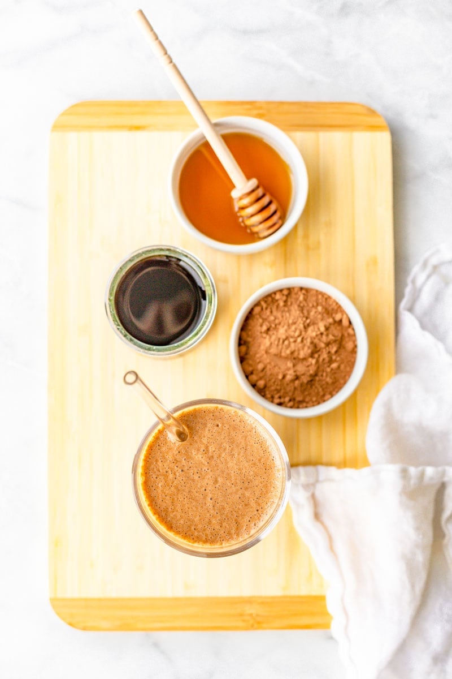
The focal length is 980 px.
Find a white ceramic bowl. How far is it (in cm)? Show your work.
Position in the image: (272, 141)
Edges: (170, 200), (303, 163)
Apparent span = sqrt((303 - 170)**2 + (200 - 163)**2) = 138 px
Real span ~ 8.3 cm
Distance = focal length * real span / apparent span = 980 * 8.3 / 138 = 58.9 cm
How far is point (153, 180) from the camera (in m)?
0.610
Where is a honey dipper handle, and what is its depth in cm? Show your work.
Position in the image: (192, 103)
Edges: (136, 11), (243, 186)
Apparent span = sqrt((243 - 136)**2 + (186 - 11)**2) = 205 px
Real span ~ 11.9 cm
Distance = focal length * real span / apparent span = 980 * 11.9 / 205 = 56.9 cm
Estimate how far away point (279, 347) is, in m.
0.578
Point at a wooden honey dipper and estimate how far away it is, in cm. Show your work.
Position in the image: (245, 189)
Edges: (135, 11), (272, 231)
Apparent span = sqrt((272 - 135)**2 + (231 - 11)**2) = 259 px
Real span ~ 15.4 cm
Distance = focal length * real span / apparent span = 980 * 15.4 / 259 = 58.3 cm
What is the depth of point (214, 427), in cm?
57.2
